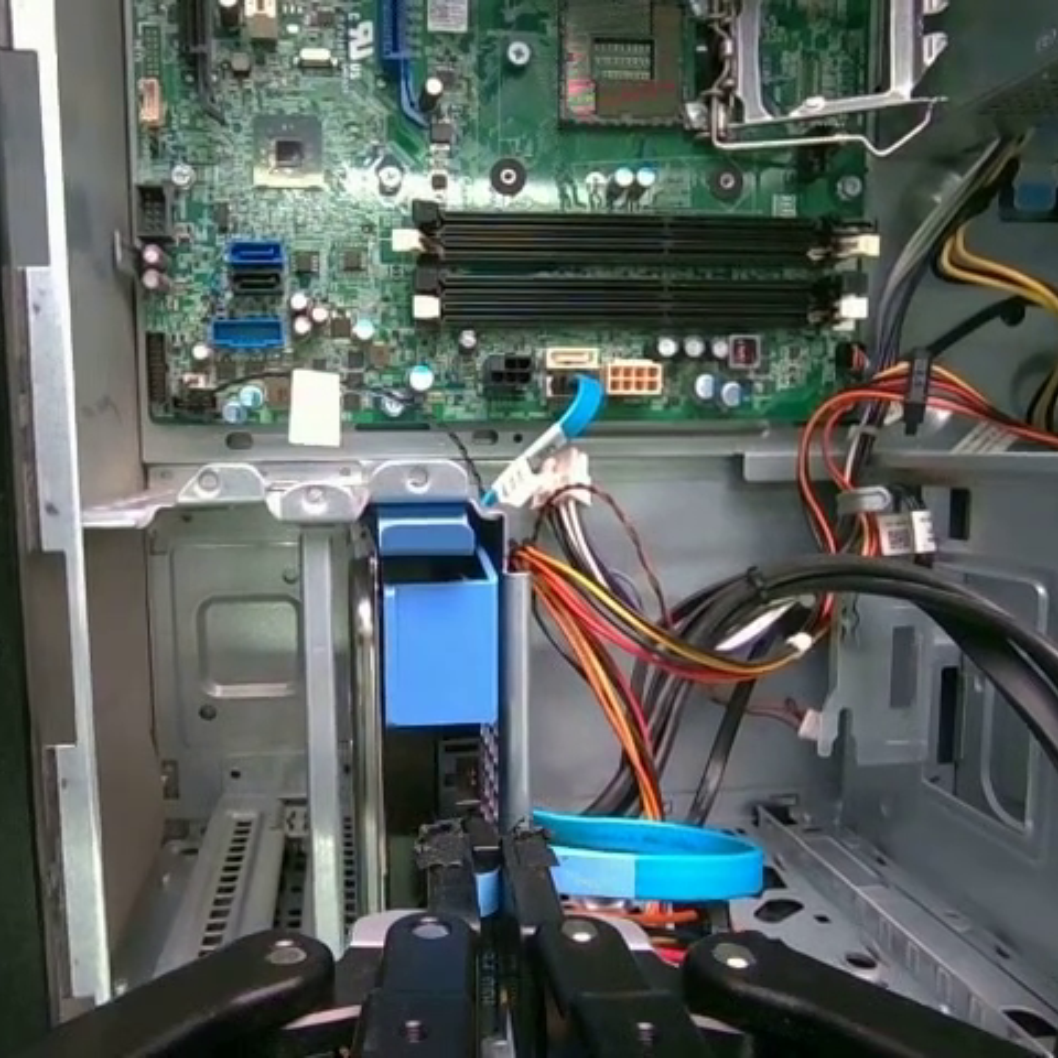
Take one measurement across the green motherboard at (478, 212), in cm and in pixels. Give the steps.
Physical size ≈ 24.8 cm
Edges: (135, 212), (862, 212)
Size in the image = 862 - 135 = 727 px
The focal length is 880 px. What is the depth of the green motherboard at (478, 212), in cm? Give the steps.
Depth = focal length * physical size / size in the image = 880 * 24.8 / 727 = 30.0 cm
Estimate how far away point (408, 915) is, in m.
0.12
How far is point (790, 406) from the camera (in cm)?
31.0
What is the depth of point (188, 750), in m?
0.31
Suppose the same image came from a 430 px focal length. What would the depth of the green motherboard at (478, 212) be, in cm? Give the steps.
Depth = focal length * physical size / size in the image = 430 * 24.8 / 727 = 14.7 cm
